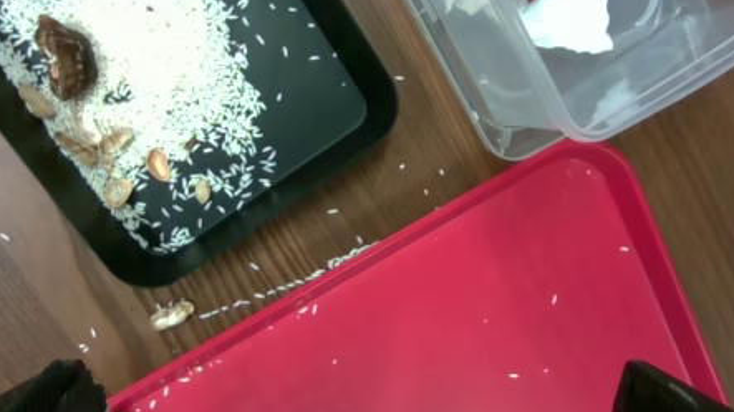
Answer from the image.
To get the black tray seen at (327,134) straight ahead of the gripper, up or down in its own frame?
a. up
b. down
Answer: b.
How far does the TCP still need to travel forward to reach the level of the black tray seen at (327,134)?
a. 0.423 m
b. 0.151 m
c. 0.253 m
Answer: c.
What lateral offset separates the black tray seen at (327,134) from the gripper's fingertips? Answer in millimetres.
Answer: Left by 20 mm.
